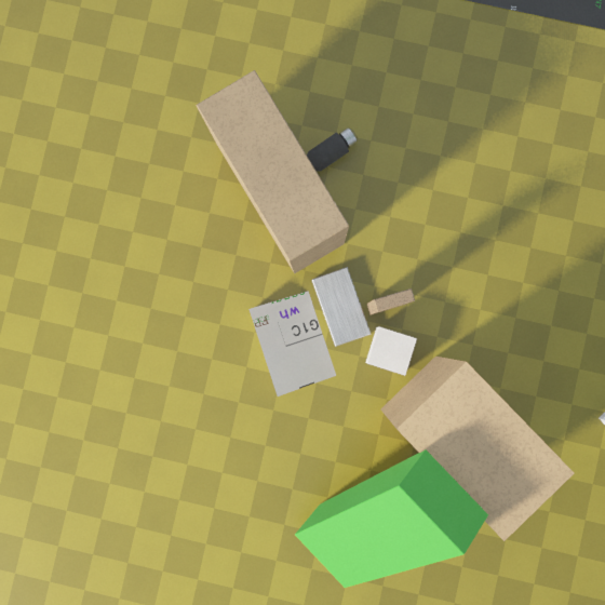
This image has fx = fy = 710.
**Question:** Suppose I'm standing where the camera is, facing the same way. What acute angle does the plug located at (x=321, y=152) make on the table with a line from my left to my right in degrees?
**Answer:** 35

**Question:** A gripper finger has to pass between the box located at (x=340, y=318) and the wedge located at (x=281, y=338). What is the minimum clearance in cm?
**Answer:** 0.7

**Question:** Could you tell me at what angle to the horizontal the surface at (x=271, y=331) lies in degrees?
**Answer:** 22

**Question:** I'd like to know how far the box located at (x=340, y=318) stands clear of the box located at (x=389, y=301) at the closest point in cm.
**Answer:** 0.6

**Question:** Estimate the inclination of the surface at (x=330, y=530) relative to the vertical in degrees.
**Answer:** 36

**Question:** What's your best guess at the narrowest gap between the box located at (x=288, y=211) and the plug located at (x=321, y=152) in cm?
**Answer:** 0.9

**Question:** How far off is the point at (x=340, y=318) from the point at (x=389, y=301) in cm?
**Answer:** 8.5

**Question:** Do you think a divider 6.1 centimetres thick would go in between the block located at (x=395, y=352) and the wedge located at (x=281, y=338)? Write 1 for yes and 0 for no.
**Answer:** 0

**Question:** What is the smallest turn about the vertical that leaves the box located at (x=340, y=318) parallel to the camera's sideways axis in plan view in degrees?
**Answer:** 71

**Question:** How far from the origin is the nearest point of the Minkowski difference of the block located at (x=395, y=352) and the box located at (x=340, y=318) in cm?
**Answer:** 0.4

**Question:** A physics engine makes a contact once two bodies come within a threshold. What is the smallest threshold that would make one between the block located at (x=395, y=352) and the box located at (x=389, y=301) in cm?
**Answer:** 1.3

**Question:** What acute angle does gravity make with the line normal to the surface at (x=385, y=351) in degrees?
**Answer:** 0

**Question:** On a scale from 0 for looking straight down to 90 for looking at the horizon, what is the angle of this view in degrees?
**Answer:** 3

